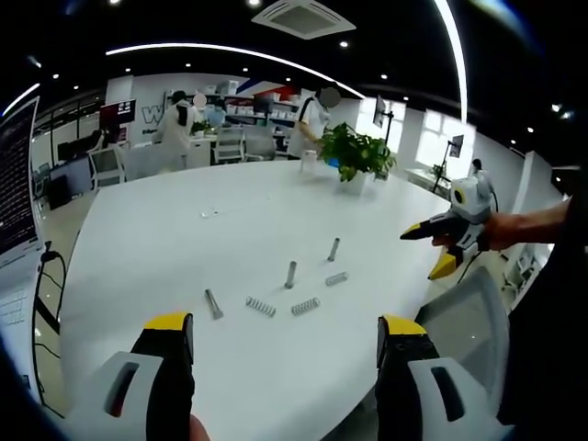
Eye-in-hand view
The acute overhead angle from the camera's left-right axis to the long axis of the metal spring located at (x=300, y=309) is 30°.
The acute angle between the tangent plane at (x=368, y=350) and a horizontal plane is 0°.
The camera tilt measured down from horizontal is 28°.
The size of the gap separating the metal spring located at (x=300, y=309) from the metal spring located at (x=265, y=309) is 2.8 centimeters.
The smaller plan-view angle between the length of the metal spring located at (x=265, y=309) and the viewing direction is 72°.
